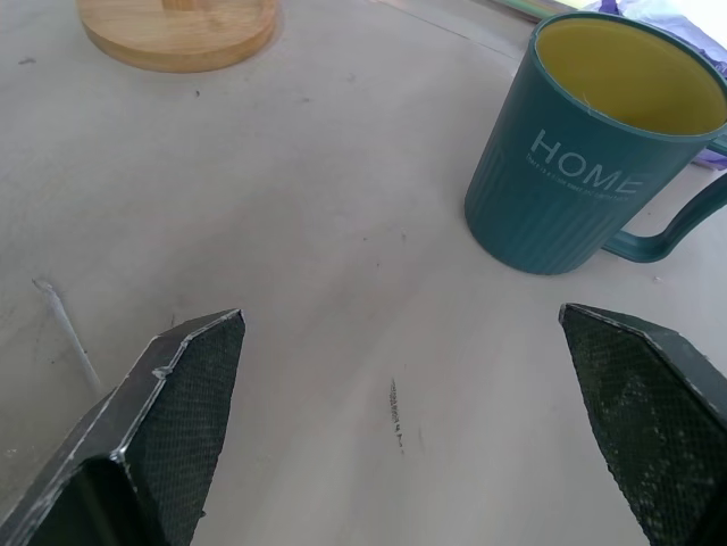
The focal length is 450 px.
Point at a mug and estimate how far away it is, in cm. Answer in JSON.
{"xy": [591, 172], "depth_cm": 15.6}
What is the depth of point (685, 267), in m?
0.224
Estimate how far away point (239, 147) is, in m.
0.236
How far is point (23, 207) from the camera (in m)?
0.199
